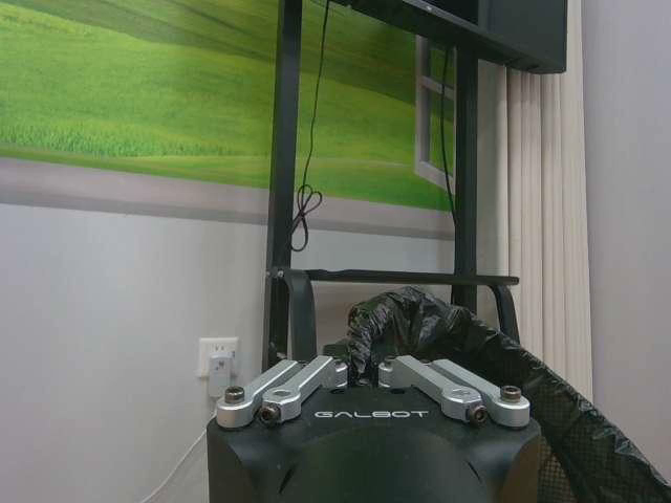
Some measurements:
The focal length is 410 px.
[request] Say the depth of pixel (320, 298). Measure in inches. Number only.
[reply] 39.7
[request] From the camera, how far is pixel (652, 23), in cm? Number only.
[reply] 115.0
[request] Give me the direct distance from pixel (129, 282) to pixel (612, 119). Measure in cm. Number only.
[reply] 138.2
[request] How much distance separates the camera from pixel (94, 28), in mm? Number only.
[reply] 819
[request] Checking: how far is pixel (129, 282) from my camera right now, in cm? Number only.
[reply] 83.0
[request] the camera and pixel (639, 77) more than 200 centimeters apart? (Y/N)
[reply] N
